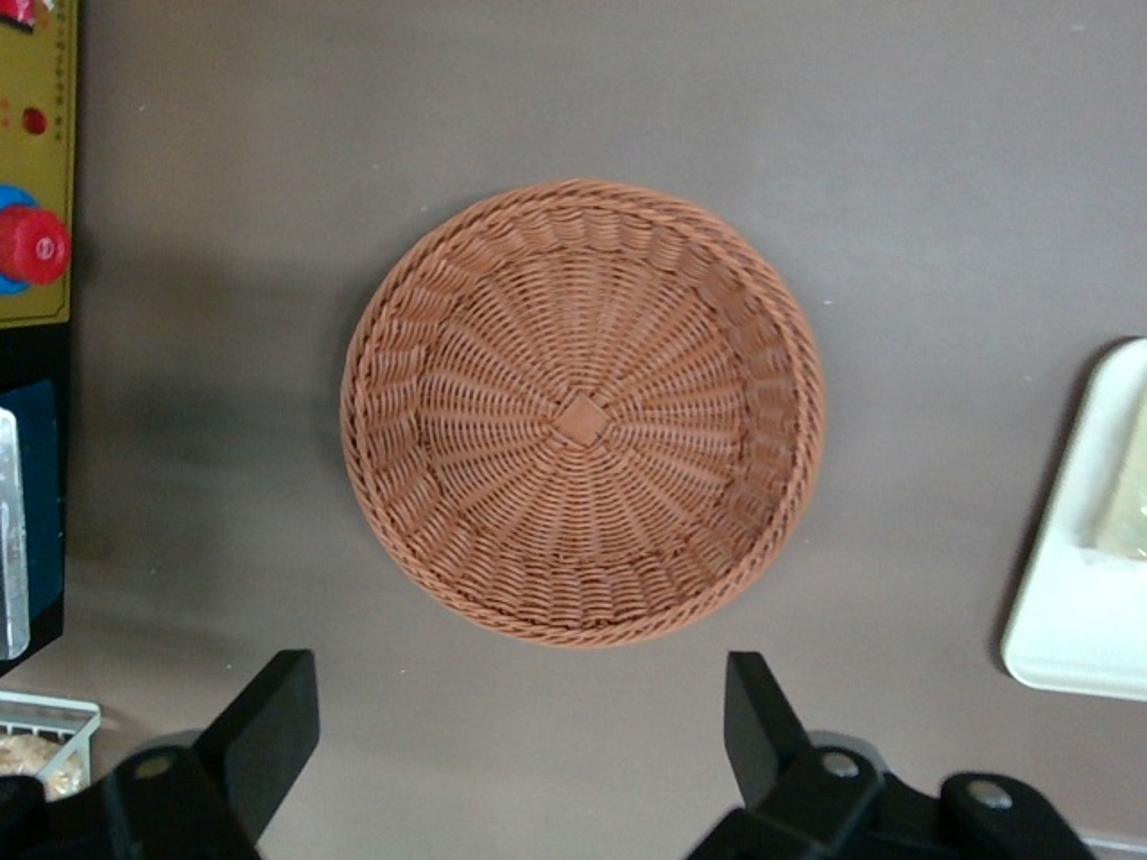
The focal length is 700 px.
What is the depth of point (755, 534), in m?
0.45
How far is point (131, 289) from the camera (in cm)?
45.7
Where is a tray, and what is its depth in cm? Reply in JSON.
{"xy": [1074, 610], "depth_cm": 50.9}
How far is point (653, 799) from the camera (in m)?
0.57
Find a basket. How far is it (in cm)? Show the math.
Position in the image: (583, 412)
Edge pixels: (341, 412), (821, 412)
Span in the image = 821 - 341 = 480 px
True span: about 29.0 cm
Distance from the camera = focal length * true span / span in the image = 700 * 29.0 / 480 = 42.3 cm
